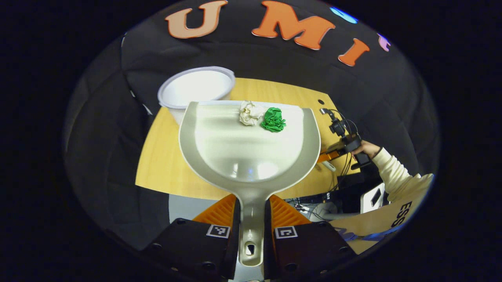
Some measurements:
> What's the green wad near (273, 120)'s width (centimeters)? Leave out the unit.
4
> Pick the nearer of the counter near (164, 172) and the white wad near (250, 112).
white wad
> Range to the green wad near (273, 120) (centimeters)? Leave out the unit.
17
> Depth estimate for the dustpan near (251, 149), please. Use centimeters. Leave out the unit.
17
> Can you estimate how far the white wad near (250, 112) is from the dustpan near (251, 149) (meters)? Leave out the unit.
0.05
